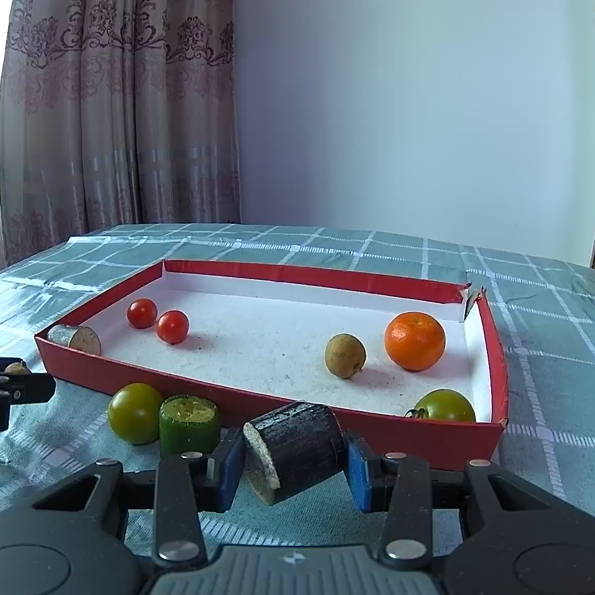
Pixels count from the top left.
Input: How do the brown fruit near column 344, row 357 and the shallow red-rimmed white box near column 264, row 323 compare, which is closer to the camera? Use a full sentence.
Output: Of the brown fruit near column 344, row 357 and the shallow red-rimmed white box near column 264, row 323, the one in front from the camera's view is the brown fruit.
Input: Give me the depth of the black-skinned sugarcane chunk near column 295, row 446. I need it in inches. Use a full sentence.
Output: In this image, the depth of the black-skinned sugarcane chunk near column 295, row 446 is roughly 4.9 in.
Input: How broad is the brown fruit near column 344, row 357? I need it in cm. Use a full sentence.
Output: From the image, the width of the brown fruit near column 344, row 357 is estimated at 2.8 cm.
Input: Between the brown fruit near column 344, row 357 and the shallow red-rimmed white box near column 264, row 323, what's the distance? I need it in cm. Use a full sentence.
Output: The brown fruit near column 344, row 357 and the shallow red-rimmed white box near column 264, row 323 are 10.4 cm apart.
